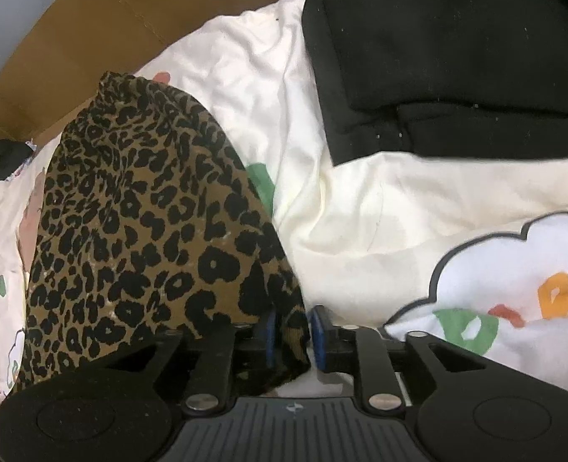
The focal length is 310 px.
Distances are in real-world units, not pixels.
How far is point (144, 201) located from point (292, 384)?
182 mm

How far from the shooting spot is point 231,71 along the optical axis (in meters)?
0.280

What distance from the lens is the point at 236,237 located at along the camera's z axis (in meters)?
0.192

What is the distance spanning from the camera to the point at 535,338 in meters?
0.107

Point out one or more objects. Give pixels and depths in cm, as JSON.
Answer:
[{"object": "cream sheet", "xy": [367, 189], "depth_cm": 18.7}]

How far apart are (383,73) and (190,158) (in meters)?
0.156

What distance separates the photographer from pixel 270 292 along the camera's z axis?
171mm

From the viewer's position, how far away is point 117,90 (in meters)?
0.303

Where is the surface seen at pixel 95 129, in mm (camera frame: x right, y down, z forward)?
(-221, -119, 298)

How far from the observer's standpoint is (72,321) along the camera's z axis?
0.225 m

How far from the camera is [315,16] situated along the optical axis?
0.806ft

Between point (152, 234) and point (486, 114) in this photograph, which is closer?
point (486, 114)

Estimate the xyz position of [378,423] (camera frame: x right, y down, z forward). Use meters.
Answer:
(0.018, 0.037, 0.048)

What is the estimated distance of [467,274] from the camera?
136 mm

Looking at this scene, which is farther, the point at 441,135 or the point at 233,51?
the point at 233,51

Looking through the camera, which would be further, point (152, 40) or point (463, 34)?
point (152, 40)

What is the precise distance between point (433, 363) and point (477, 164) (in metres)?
0.144

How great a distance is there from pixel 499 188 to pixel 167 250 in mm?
225
